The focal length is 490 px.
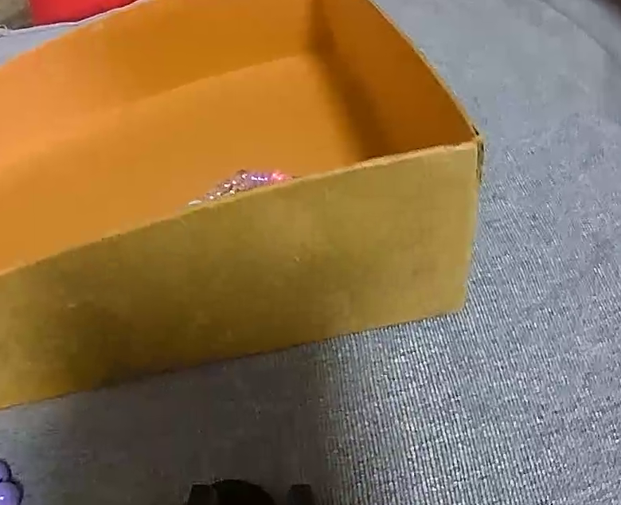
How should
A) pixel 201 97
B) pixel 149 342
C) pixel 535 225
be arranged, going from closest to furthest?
pixel 149 342
pixel 535 225
pixel 201 97

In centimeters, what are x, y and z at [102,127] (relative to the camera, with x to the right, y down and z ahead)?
(-11.9, -8.0, 26.7)

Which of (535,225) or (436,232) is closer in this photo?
(436,232)

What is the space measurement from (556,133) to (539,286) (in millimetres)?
94

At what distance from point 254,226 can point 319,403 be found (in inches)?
2.28

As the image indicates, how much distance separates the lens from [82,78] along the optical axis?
256mm

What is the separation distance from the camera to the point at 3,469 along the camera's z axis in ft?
0.41

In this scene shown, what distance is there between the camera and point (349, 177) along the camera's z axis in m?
0.10

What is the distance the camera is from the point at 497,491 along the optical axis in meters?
0.11

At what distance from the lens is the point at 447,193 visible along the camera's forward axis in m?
0.11

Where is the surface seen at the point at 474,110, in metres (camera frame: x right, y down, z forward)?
(0.079, -0.071, 0.222)

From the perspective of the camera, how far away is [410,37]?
0.940 feet

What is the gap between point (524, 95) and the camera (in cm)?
22.7

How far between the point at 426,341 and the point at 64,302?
4.05 inches

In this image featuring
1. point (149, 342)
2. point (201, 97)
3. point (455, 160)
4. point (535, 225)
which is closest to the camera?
point (455, 160)

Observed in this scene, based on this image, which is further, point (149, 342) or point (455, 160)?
point (149, 342)

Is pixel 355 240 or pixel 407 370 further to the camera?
pixel 407 370

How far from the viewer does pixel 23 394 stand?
0.14 meters

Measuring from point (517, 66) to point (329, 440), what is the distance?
0.23m

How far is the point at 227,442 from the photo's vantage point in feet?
0.42

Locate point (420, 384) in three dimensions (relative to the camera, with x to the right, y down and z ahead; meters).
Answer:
(0.032, 0.036, 0.135)

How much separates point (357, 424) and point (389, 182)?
67 millimetres

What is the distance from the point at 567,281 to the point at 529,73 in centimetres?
14.5
